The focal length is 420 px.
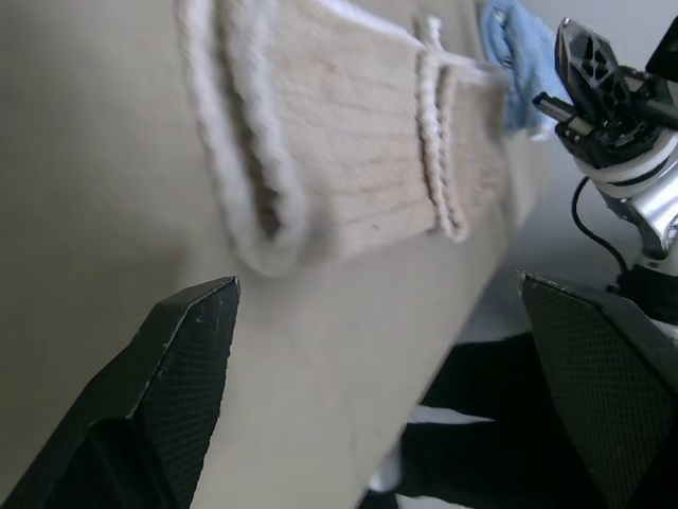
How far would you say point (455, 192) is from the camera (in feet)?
0.95

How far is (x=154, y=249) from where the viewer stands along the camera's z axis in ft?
0.36

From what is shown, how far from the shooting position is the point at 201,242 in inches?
4.75

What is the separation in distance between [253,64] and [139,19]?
38 millimetres

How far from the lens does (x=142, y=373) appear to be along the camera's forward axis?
2.39 inches

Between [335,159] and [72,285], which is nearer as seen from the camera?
[72,285]

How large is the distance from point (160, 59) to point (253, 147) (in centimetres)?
3.6

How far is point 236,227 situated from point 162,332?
0.07 m

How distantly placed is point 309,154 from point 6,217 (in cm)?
9.9

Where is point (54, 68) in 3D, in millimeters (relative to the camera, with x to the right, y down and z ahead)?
(-65, -43, 94)

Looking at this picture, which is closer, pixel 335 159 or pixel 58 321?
pixel 58 321

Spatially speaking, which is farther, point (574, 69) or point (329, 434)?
point (574, 69)

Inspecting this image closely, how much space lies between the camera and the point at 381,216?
0.21 meters

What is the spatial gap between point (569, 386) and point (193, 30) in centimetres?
13.6

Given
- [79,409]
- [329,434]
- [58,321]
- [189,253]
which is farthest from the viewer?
[329,434]

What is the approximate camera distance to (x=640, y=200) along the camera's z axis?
0.30 m

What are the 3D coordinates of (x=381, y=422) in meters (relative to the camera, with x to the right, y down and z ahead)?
(0.020, 0.079, 0.199)

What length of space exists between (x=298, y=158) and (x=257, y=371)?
0.249 feet

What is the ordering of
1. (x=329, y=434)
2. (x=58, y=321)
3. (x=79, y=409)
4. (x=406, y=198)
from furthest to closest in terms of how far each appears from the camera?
(x=406, y=198) → (x=329, y=434) → (x=58, y=321) → (x=79, y=409)

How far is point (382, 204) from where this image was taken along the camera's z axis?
210 mm

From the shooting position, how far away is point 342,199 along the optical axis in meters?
0.18

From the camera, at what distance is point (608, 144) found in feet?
0.89

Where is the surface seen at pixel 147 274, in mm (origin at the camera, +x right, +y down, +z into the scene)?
(-49, 4, 106)
